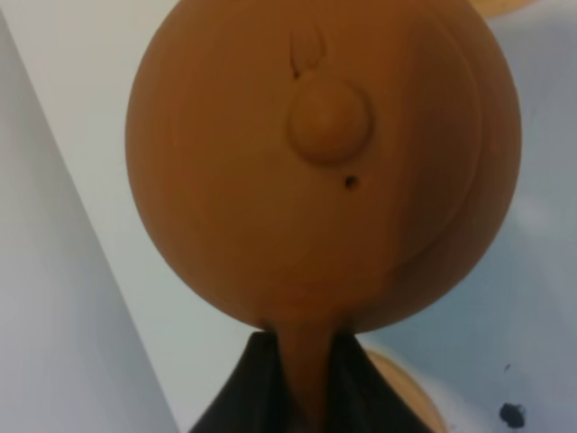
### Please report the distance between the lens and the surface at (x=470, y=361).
The distance from the camera to the surface at (x=470, y=361) is 0.219 m.

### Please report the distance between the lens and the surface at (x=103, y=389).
The distance from the camera to the surface at (x=103, y=389) is 0.471 m.

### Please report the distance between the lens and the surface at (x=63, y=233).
The distance from the camera to the surface at (x=63, y=233) is 0.474 m.

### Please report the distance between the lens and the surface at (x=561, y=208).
The distance from the camera to the surface at (x=561, y=208) is 0.176 m.

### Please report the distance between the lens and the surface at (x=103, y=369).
The distance from the camera to the surface at (x=103, y=369) is 0.474 m.

